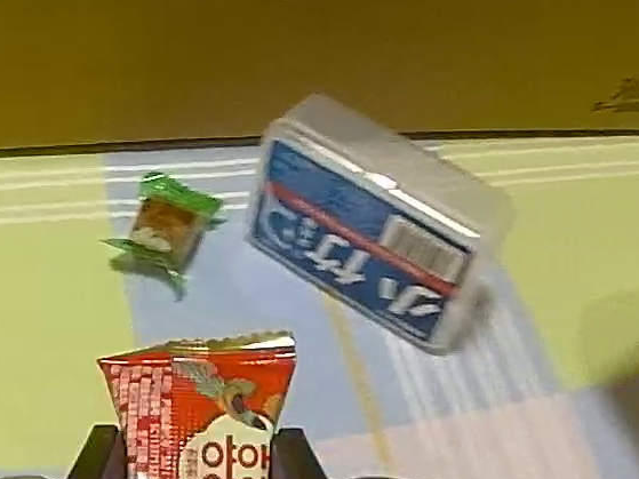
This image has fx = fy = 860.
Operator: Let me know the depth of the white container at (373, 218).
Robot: 27.0 centimetres
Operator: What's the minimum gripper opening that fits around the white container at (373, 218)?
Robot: 8.4 centimetres
